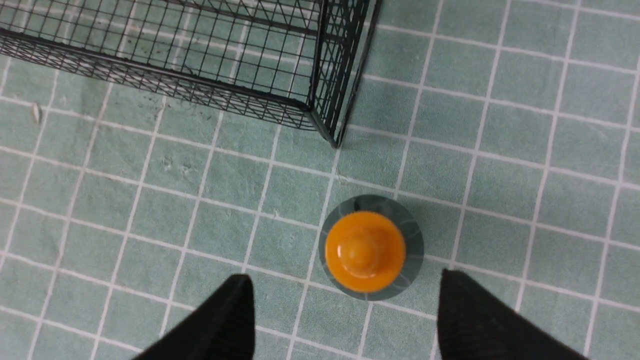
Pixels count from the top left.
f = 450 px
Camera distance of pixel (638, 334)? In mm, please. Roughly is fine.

305

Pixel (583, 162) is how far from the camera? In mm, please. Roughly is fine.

320

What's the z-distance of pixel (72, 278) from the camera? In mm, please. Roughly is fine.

343

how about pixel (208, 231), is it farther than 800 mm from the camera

No

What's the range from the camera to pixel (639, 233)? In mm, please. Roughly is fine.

312

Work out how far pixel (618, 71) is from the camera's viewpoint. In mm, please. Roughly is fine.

325

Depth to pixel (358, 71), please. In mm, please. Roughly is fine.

342

